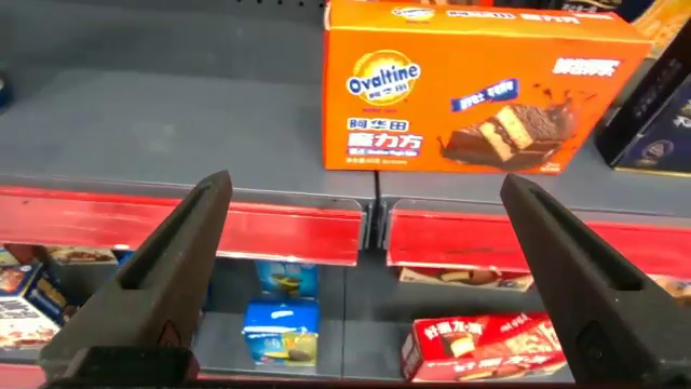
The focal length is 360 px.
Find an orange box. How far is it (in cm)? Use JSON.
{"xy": [474, 92], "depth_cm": 20.9}
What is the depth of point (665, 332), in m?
0.067
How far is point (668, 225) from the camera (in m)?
0.241
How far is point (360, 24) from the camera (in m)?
0.183
